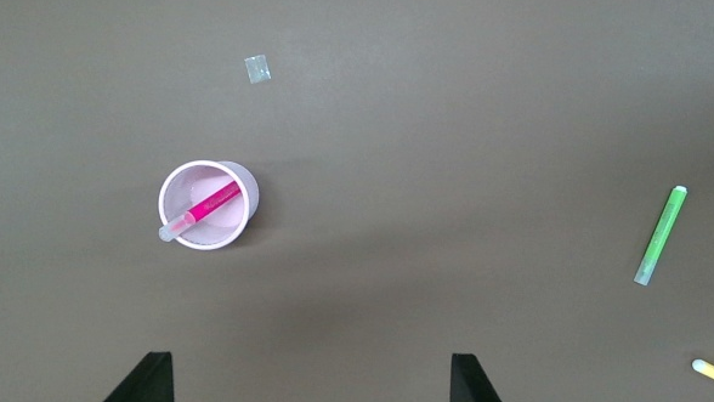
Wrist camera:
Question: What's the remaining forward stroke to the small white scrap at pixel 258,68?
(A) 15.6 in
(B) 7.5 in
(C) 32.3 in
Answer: A

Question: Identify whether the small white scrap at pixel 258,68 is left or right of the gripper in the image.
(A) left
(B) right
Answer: A

